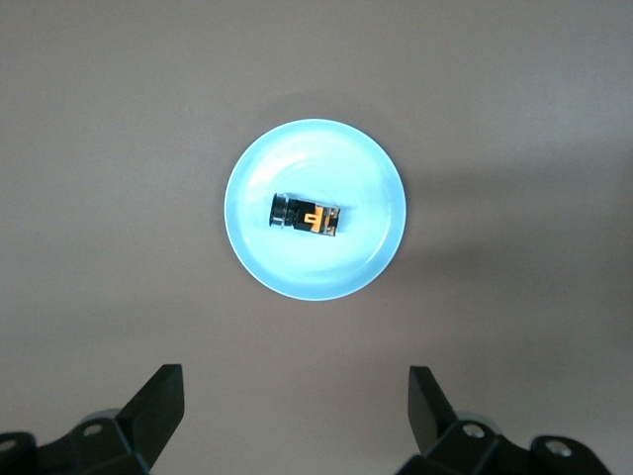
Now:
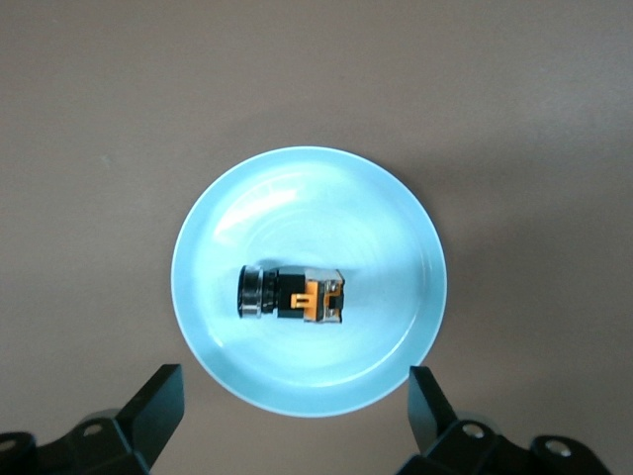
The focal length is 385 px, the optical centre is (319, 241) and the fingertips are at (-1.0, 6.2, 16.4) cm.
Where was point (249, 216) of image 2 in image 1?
[281, 162]
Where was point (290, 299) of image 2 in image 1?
[304, 216]
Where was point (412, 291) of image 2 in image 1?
[382, 226]
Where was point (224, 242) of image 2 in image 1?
[261, 178]
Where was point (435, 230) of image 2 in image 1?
[403, 187]
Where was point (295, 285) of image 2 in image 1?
[308, 208]
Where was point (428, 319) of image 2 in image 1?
[389, 245]
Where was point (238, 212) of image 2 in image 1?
[274, 159]
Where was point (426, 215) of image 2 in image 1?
[398, 177]
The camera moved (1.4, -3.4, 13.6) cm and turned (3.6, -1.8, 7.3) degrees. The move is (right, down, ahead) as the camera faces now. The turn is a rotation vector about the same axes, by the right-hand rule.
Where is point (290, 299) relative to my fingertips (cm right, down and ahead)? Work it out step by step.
In image 1: (304, 216)
Lens distortion: small
Without the rotation = (304, 216) rotated by (-3.6, 1.8, -7.3) degrees = (315, 242)
Disparity in y = 242 - 299 = -57 px
Pixels from centre = 242 - 241 = 1 px
Depth = (focal length * move down - pixels from centre * move ahead) / disparity = (385 * (-3.4) - 1 * 13.6) / (-57) = (-1309 - 13.6) / (-57) = -1322.6 / (-57) = 23.2 cm
Right of the camera = (x - centre x) * depth / focal length = (290 - 319) * 23.2 / 385 = -1.7 cm
Down from the camera = (y - centre y) * depth / focal length = (299 - 241) * 23.2 / 385 = 3.5 cm
From the fingertips = (right, down, depth) - fingertips = (-1.7, 3.5, 23.2) - (-1.0, 6.2, 16.4) = (-0.7, -2.7, 6.8) cm
Would the fingertips close on that exact spot? no
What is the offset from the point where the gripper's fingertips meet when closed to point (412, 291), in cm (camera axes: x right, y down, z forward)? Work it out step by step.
In image 1: (382, 226)
Lens distortion: small
Without the rotation = (382, 226) rotated by (-3.6, 1.8, -7.3) degrees = (393, 241)
Disparity in y = 241 - 291 = -50 px
Pixels from centre = 241 - 241 = 0 px
Depth = (focal length * move down - pixels from centre * move ahead) / disparity = (385 * (-3.4) - 0 * 13.6) / (-50) = (-1309 - 0) / (-50) = -1309 / (-50) = 26.2 cm
Right of the camera = (x - centre x) * depth / focal length = (412 - 319) * 26.2 / 385 = 6.3 cm
Down from the camera = (y - centre y) * depth / focal length = (291 - 241) * 26.2 / 385 = 3.4 cm
From the fingertips = (right, down, depth) - fingertips = (6.3, 3.4, 26.2) - (-1.0, 6.2, 16.4) = (7.3, -2.8, 9.8) cm
Would the fingertips close on that exact spot? no
